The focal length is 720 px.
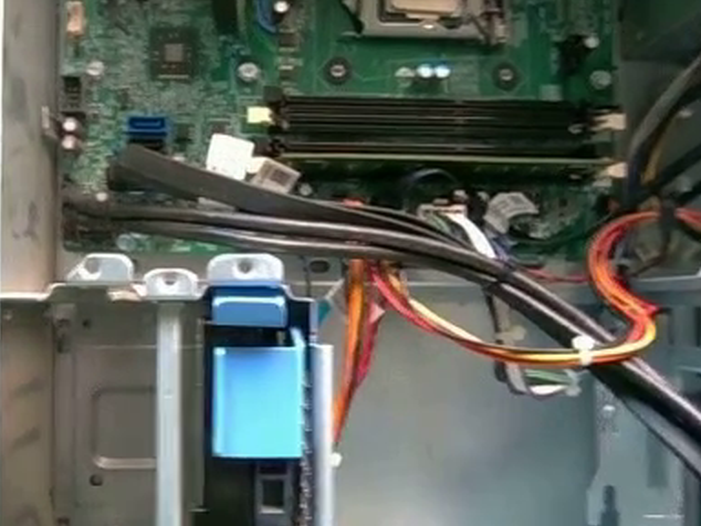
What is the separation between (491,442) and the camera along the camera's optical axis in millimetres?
341

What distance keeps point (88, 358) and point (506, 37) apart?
234mm

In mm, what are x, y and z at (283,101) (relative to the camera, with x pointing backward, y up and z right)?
(-306, 68, -29)

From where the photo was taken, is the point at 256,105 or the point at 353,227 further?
the point at 256,105

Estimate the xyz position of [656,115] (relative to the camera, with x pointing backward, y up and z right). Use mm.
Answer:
(-336, 64, 133)

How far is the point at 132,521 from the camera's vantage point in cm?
30.7

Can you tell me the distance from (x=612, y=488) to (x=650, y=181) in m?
0.132

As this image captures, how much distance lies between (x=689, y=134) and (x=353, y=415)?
0.200 m

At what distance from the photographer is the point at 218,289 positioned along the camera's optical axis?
168mm

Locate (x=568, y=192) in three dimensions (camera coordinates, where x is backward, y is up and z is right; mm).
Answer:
(-336, 31, 96)

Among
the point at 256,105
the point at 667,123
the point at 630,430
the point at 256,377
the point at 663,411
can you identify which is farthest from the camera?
the point at 667,123

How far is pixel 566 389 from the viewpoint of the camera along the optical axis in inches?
12.10

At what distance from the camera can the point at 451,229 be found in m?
0.290

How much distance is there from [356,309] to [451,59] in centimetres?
13.4

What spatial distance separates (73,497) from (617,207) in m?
0.269

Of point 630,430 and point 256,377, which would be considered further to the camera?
point 630,430

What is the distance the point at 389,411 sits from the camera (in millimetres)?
334

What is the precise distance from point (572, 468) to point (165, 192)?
9.03 inches

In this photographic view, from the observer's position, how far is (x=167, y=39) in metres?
0.308

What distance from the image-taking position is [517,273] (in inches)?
10.33

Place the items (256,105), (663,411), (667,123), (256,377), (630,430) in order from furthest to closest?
(667,123), (256,105), (630,430), (663,411), (256,377)

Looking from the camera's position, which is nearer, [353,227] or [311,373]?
[311,373]

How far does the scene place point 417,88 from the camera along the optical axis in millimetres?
325
